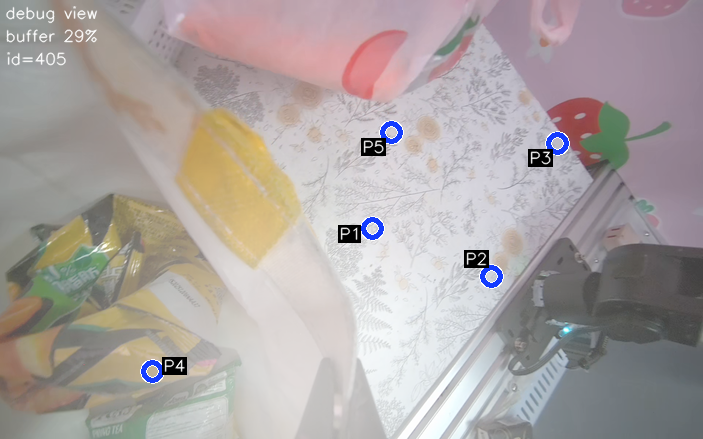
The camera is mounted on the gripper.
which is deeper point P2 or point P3 Point P3, I'd say.
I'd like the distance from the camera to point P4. 139 millimetres or so.
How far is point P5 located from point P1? They're about 137 millimetres apart.
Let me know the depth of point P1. Point P1 sits about 313 millimetres away.
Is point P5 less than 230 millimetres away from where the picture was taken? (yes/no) No.
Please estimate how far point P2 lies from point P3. Somewhere around 289 millimetres.
